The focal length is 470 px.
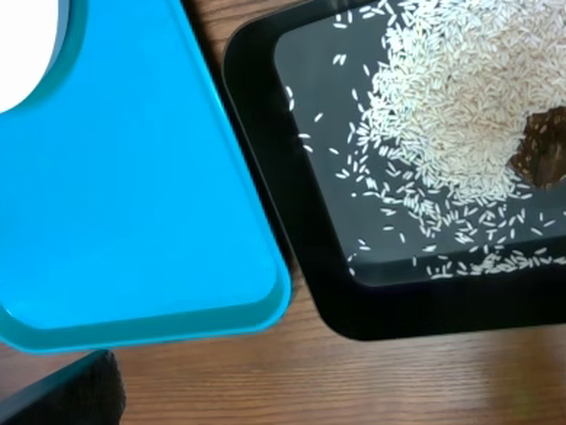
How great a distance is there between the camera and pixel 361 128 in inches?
10.12

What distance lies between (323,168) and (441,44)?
0.313 ft

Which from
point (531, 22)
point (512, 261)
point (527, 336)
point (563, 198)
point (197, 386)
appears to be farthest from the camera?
point (197, 386)

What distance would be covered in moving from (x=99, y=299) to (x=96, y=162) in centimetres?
12.4

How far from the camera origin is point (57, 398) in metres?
0.081

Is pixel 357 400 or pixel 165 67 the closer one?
pixel 165 67

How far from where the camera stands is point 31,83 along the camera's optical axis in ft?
1.009

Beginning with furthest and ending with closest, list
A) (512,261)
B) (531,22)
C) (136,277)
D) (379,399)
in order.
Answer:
(136,277) > (379,399) > (512,261) > (531,22)

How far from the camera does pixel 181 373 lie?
41.3 centimetres

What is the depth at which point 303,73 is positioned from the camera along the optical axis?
255mm

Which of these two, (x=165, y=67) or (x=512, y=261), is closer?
(x=512, y=261)

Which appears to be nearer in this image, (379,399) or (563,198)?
(563,198)

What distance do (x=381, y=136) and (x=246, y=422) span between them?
288mm

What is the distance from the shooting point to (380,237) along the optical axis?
28.6 cm

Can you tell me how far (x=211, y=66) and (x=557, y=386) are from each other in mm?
298

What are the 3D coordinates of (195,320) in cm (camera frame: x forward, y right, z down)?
(36.7, -6.4, 8.1)

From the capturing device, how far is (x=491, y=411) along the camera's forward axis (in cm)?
32.0

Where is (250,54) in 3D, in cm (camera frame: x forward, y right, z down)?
(24.3, -1.5, -8.0)

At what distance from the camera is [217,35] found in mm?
265

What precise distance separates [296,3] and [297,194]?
10.3 cm

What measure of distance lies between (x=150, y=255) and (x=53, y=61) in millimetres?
141

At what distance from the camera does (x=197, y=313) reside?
36.9 centimetres

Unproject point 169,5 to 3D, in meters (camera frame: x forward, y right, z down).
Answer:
(0.264, -0.061, -0.113)
